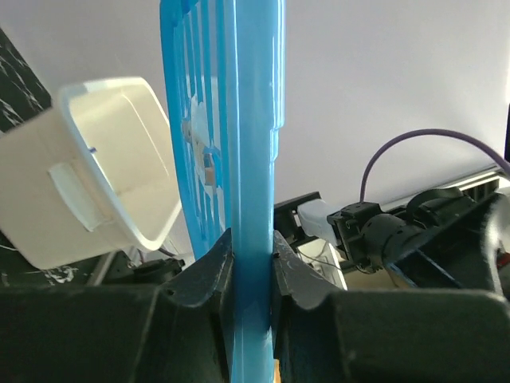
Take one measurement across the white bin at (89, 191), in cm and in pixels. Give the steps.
True span ~ 21.7 cm
Edge pixels: (71, 86), (96, 255)
Span in pixels = sqrt((96 - 71)**2 + (255 - 86)**2) = 171 px
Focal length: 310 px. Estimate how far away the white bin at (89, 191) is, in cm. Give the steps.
Distance from the camera = focal length * true span / span in pixels = 310 * 21.7 / 171 = 39.3 cm
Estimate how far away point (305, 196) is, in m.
0.644
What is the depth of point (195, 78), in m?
0.170
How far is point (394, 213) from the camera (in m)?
0.384
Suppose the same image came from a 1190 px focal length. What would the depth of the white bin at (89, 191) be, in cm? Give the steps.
Distance from the camera = focal length * true span / span in pixels = 1190 * 21.7 / 171 = 151.0 cm
